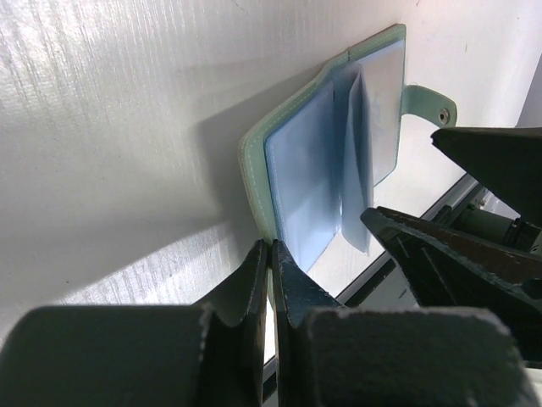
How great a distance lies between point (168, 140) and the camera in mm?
116

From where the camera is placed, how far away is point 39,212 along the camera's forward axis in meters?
0.095

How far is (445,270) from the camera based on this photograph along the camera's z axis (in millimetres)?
145

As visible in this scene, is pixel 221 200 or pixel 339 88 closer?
pixel 221 200

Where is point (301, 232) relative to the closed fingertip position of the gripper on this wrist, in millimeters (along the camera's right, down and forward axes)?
(15, -5, 25)

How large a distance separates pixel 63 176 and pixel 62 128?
0.014m

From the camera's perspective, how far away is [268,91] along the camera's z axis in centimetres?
14.3

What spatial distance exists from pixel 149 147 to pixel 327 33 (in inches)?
4.08

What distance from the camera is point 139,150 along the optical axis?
10.9 centimetres

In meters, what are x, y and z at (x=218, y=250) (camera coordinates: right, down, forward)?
(-0.027, 0.019, 0.155)

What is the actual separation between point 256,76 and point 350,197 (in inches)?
3.66

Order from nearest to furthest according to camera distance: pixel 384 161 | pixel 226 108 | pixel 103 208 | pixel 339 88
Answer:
pixel 103 208, pixel 226 108, pixel 339 88, pixel 384 161

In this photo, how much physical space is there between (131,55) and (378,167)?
0.617 ft

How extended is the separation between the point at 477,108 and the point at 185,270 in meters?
0.416

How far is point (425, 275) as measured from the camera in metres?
0.157

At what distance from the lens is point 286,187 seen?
0.491 feet

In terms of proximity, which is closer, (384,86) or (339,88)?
(339,88)

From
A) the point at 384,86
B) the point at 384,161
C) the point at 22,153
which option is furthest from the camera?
the point at 384,161

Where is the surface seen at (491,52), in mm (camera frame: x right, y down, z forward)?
(241, -176, 371)

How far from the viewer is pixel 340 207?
0.208 meters

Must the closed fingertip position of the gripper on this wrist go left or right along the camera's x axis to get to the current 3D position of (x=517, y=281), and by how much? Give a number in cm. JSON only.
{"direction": "right", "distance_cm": 8.9}

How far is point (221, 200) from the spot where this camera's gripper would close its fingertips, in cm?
3.1

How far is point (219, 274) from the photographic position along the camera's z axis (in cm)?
16.1

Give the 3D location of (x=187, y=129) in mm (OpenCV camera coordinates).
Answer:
(-32, -29, 120)

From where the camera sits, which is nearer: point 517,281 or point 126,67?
point 126,67

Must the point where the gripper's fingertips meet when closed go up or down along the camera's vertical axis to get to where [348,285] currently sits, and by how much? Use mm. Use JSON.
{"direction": "down", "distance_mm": 51}

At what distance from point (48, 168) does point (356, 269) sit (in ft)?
0.820
